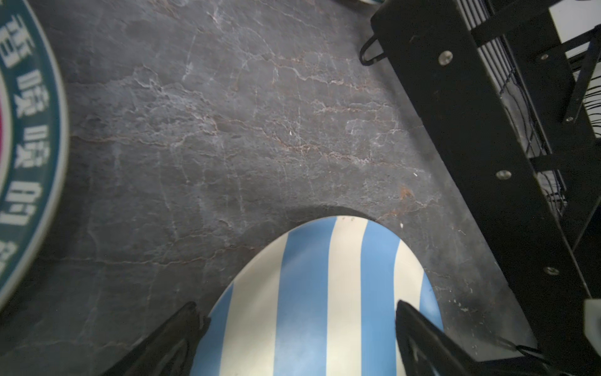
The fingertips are 35 mm off the table.
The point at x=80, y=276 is 0 mm above the table.
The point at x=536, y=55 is 46 mm above the table.
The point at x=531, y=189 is 69 mm above the table.
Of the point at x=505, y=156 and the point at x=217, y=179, the point at x=505, y=156 is higher.
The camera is 125 mm above the table.
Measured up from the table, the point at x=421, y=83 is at 36 mm.
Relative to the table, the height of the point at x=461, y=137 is 44 mm.
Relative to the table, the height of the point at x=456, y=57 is 61 mm.
